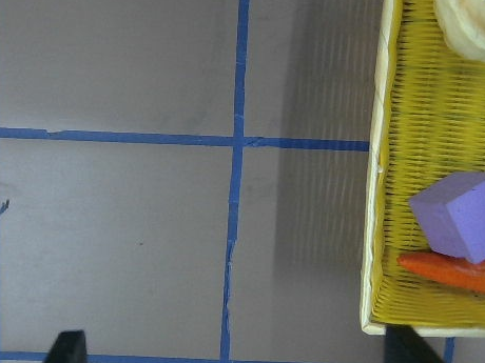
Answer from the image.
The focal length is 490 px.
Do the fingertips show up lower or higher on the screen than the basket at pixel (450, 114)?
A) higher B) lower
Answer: B) lower
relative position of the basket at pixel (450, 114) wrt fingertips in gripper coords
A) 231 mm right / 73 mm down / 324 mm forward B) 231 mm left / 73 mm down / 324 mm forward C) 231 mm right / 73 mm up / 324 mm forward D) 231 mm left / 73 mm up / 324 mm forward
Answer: C) 231 mm right / 73 mm up / 324 mm forward
